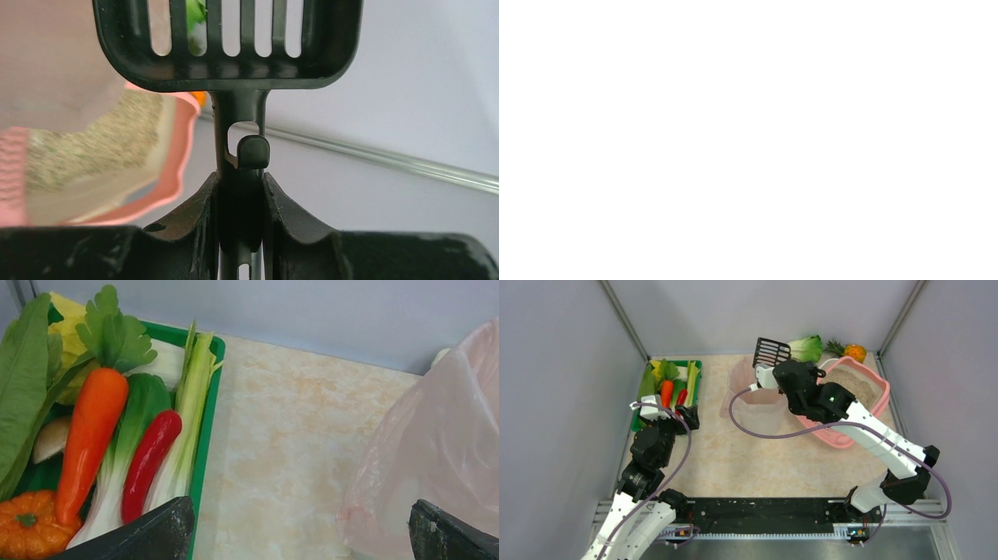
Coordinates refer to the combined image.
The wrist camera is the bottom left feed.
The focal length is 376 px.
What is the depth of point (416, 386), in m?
0.313
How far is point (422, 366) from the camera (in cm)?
74.8
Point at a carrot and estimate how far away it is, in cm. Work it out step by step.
Location: (93, 434)
Endpoints: (56, 517), (113, 370)
Span in the image = sqrt((113 - 56)^2 + (517 - 370)^2) = 158 px
Actual span ≈ 16.4 cm
Depth = focal length * actual span / span in the image = 376 * 16.4 / 158 = 39.0 cm
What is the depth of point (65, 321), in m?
0.434
